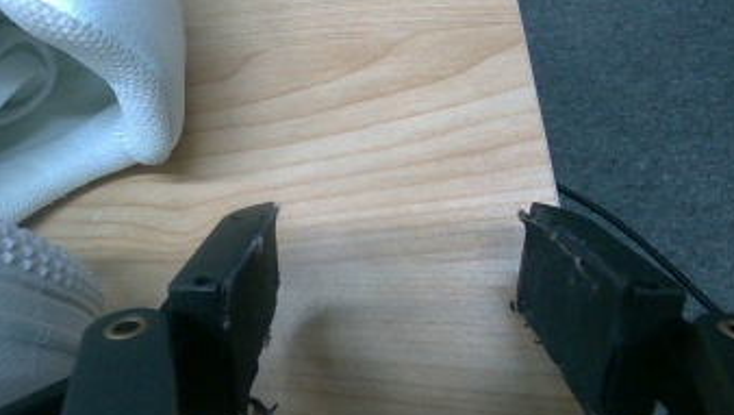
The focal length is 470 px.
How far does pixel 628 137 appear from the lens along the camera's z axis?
84.4cm

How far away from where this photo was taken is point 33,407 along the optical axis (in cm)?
5.9

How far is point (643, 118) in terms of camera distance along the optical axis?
86.2 cm

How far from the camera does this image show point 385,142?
13.9cm

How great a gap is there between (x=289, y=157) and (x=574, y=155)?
0.80 m

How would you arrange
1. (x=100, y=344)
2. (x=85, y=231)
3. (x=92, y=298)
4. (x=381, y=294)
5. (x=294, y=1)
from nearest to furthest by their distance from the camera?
(x=100, y=344) < (x=92, y=298) < (x=381, y=294) < (x=85, y=231) < (x=294, y=1)

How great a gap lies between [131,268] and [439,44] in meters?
0.12

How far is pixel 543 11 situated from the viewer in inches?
41.56

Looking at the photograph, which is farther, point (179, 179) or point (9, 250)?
point (179, 179)

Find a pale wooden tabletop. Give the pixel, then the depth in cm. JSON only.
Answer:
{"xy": [383, 122], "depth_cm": 14.3}

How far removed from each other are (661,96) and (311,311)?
3.198ft

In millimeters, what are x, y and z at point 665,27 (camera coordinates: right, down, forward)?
(603, -364, 976)

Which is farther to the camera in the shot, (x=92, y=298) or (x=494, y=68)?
(x=494, y=68)

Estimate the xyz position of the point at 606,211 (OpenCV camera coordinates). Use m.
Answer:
(0.386, 0.007, 0.769)

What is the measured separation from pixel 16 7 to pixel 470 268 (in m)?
0.11

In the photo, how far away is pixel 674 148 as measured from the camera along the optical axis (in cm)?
81.9

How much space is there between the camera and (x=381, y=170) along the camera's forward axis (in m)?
0.13

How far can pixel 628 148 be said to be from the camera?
2.728 feet
